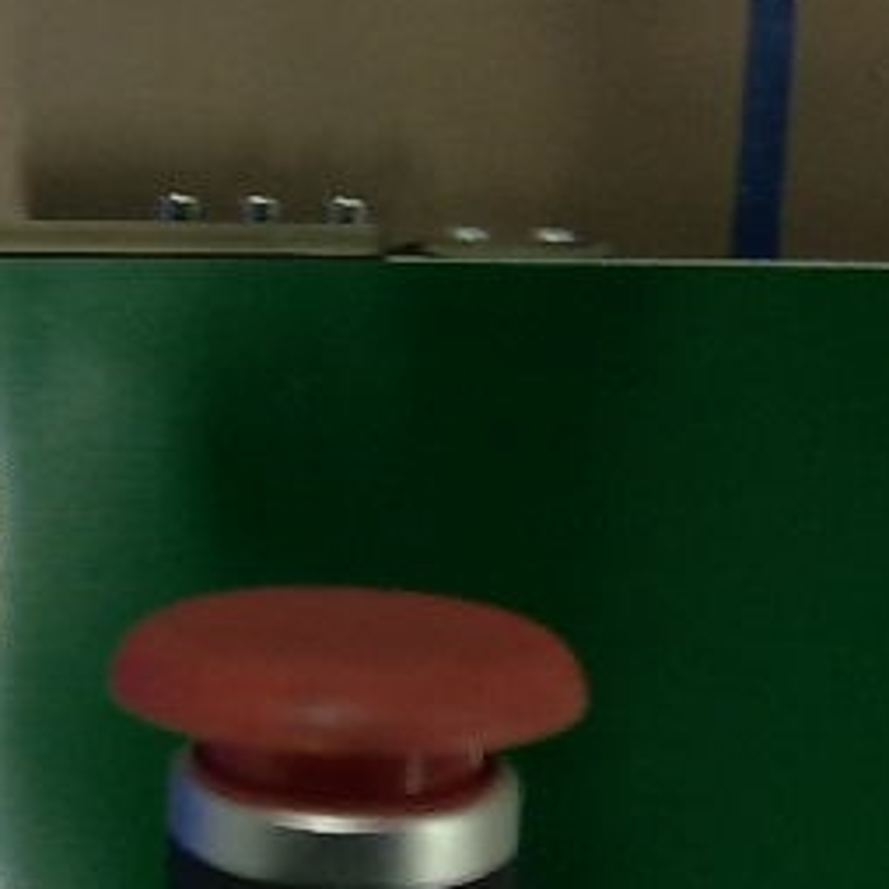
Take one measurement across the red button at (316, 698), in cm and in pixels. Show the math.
Actual span ~ 4.4 cm
Edges: (117, 698), (586, 698)
Span in pixels = 586 - 117 = 469 px
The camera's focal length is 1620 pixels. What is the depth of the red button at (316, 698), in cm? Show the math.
Distance = focal length * actual span / span in pixels = 1620 * 4.4 / 469 = 15.2 cm
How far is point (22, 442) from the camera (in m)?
0.280
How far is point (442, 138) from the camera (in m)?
0.339
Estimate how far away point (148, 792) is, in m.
0.291
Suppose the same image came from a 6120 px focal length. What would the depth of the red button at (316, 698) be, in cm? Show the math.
Distance = focal length * actual span / span in pixels = 6120 * 4.4 / 469 = 57.4 cm
